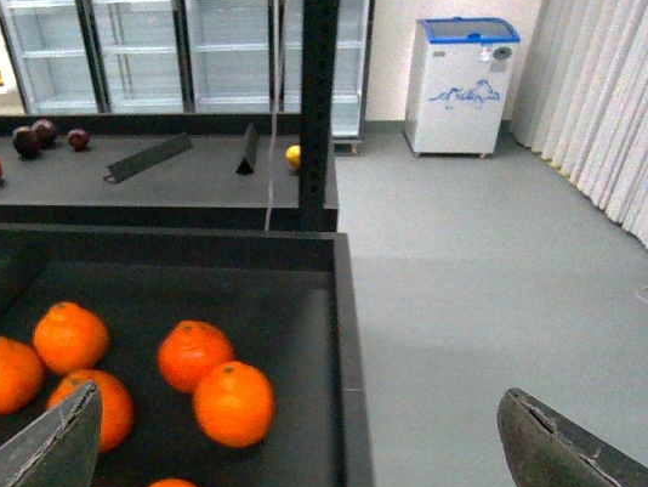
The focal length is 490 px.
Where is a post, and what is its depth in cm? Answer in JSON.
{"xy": [318, 105], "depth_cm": 79.4}
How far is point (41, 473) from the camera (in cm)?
7.6
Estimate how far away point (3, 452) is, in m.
0.076
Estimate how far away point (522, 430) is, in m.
0.091
